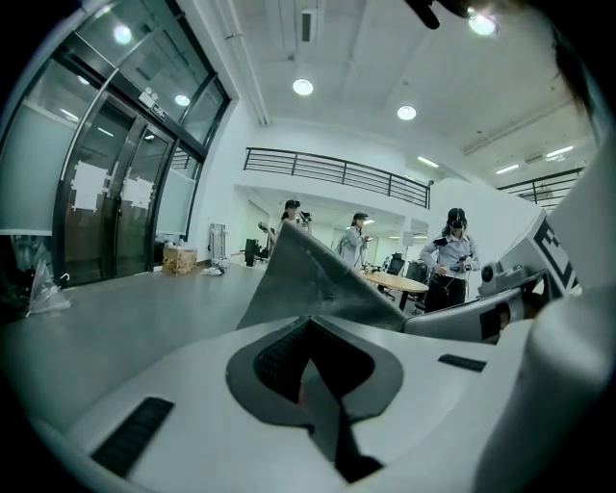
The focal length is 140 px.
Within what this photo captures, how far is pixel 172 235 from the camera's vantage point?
2460mm

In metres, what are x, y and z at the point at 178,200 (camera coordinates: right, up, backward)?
(-2.742, 0.943, -2.414)

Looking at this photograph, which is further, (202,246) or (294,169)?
(294,169)

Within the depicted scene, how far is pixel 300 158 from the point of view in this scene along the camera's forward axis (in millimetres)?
4086

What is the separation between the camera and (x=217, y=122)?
2.692m

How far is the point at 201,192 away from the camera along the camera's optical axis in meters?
2.792

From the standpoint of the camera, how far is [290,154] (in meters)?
4.082

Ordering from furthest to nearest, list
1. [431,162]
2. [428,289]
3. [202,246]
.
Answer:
[431,162], [202,246], [428,289]

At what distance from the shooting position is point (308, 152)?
418.0 centimetres

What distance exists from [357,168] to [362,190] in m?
0.794

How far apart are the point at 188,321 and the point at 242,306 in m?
0.760

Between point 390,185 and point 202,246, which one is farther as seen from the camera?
point 390,185

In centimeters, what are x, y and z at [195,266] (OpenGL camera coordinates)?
(-251.4, -47.4, -278.1)

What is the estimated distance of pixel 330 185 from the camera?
3958 millimetres

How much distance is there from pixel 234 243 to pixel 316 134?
4.629 metres

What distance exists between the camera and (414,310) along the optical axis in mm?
2613

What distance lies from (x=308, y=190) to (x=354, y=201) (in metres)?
1.358

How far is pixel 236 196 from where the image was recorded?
4205 mm

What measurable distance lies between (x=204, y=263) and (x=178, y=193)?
1.812 meters

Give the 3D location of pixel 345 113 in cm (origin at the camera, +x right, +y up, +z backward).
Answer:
(121.1, 432.7, -371.5)

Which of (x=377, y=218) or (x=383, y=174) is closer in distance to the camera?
(x=383, y=174)

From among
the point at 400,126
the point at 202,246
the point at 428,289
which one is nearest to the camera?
the point at 428,289

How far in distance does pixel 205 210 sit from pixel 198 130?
1911mm
